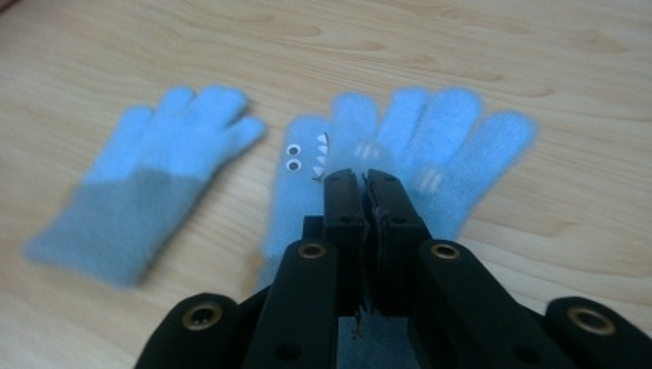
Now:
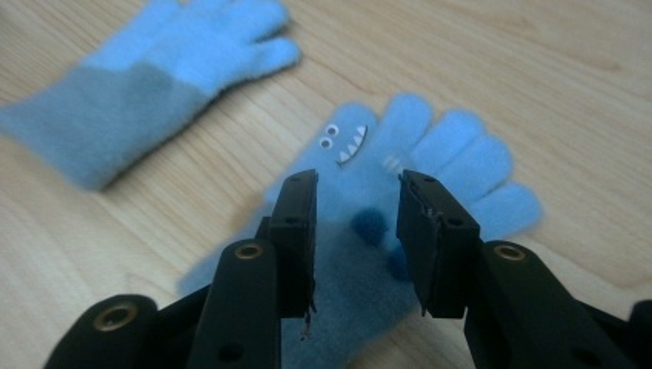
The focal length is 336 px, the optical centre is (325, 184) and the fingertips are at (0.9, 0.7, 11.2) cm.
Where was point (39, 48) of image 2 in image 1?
[35, 179]
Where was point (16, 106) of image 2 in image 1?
[44, 234]
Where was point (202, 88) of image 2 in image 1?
[197, 175]
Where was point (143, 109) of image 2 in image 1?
[154, 207]
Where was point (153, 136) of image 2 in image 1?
[168, 226]
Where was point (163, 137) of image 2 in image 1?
[177, 224]
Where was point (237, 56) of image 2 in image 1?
[217, 141]
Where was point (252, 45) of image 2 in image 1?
[226, 129]
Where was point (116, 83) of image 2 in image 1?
[123, 192]
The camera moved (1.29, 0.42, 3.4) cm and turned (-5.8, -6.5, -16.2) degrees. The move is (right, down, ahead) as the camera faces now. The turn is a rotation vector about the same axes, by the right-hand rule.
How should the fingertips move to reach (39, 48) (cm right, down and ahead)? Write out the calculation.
In image 1: (35, 179)
Lens distortion: small
Corrected for the turn = (35, 179) rotated by (5.8, 6.5, 16.2) degrees = (107, 77)
Parallax in x = 107 − 39 = 68 px
Pixels from centre = 107 − 325 = -218 px
Depth = (focal length × move right − pixels from centre × move ahead) ÷ parallax = (336 × 1.29 − (-218) × 3.4) ÷ 68 = (433.44 − (-741.2)) ÷ 68 = 1174.64 ÷ 68 = 17.3 cm
Right of the camera ≈ -14.9 cm
Down from the camera ≈ -7.0 cm
From the fingertips = (right, down, depth) − fingertips = (-14.9, -7.0, 17.3) − (0.9, 0.7, 11.2) = (-15.8, -7.7, 6.1) cm
Between the fingers? no
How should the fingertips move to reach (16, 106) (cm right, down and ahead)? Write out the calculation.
In image 1: (44, 234)
Lens distortion: small
Corrected for the turn = (44, 234) rotated by (5.8, 6.5, 16.2) degrees = (105, 129)
Parallax in x = 105 − 16 = 89 px
Pixels from centre = 105 − 325 = -220 px
Depth = (focal length × move right − pixels from centre × move ahead) ÷ parallax = (336 × 1.29 − (-220) × 3.4) ÷ 89 = (433.44 − (-748)) ÷ 89 = 1181.44 ÷ 89 = 13.3 cm
Right of the camera ≈ -12.4 cm
Down from the camera ≈ -3.1 cm
From the fingertips = (right, down, depth) − fingertips = (-12.4, -3.1, 13.3) − (0.9, 0.7, 11.2) = (-13.3, -3.8, 2.1) cm
Between the fingers? no
